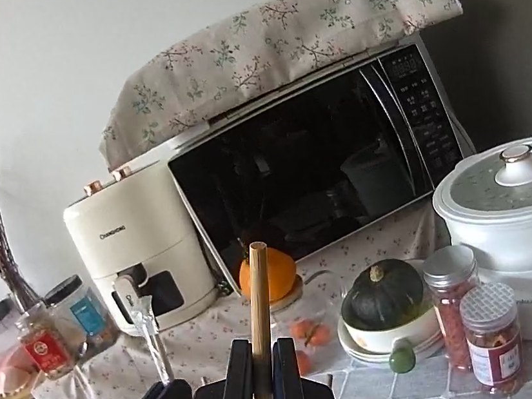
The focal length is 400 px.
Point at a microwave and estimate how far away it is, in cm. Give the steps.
Position in the image: (327, 155)
Endpoints: (285, 87), (355, 231)
Size in pixels = √((355 − 285)² + (231 − 87)²) = 160 px
Physical size ≈ 25.5 cm
Depth = focal length × physical size ÷ size in pixels = 400 × 25.5 ÷ 160 = 63.8 cm
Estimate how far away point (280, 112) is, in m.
0.56
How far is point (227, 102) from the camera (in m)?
0.53
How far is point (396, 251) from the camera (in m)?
0.68
